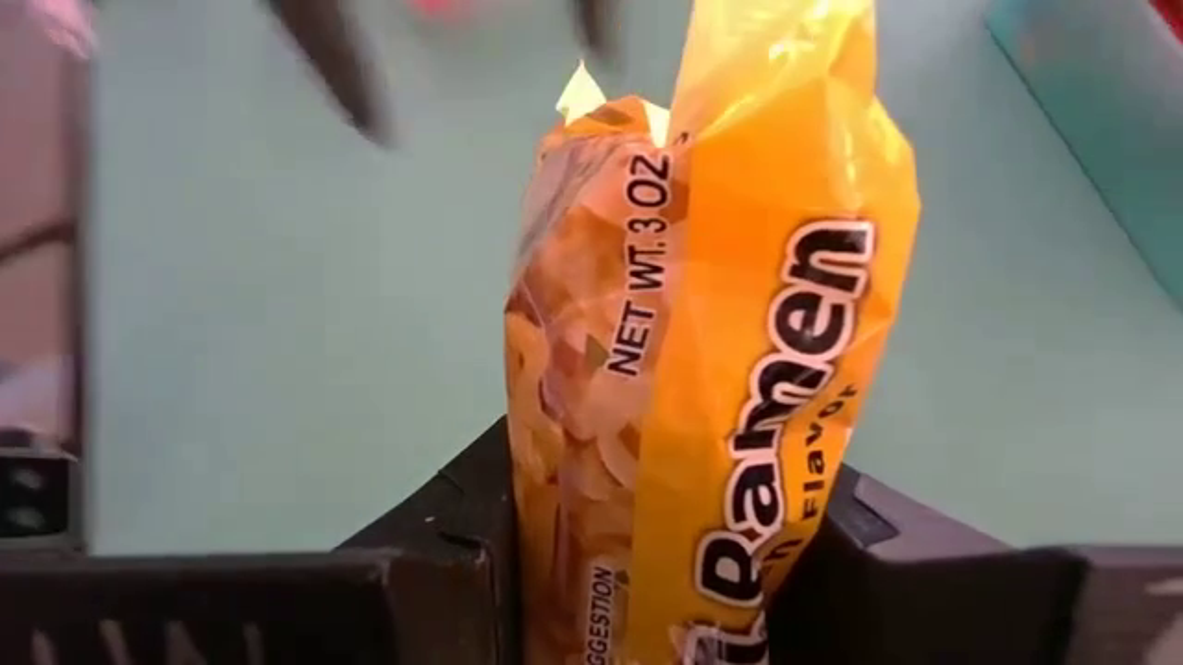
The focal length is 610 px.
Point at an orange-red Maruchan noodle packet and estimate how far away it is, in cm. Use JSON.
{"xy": [721, 224], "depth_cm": 6.3}
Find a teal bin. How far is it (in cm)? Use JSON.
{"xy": [1095, 48], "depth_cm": 21.5}
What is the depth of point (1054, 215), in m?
0.24
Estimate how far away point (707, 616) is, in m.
0.07
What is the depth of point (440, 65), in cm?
34.5
